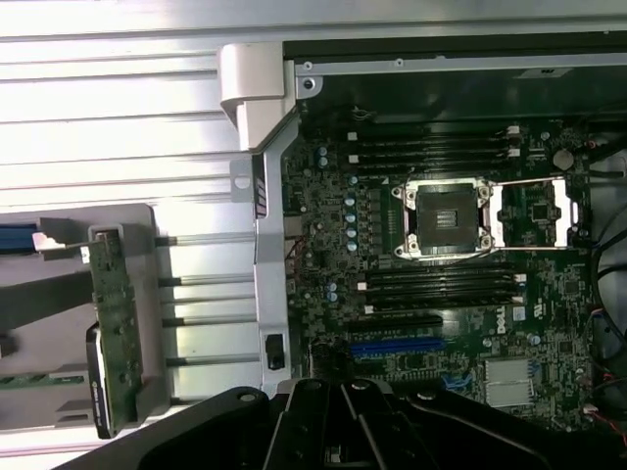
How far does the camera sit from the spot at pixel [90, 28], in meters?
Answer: The spot at pixel [90, 28] sits about 0.366 m away.
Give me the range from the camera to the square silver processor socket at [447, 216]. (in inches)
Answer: I'd say 14.2 in.
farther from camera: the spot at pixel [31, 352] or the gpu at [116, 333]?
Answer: The spot at pixel [31, 352].
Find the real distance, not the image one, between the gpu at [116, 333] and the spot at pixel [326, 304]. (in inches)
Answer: It's about 7.1 in.
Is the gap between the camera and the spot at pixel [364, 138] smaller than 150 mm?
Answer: No.
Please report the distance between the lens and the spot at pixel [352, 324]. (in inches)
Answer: That's 14.3 in.
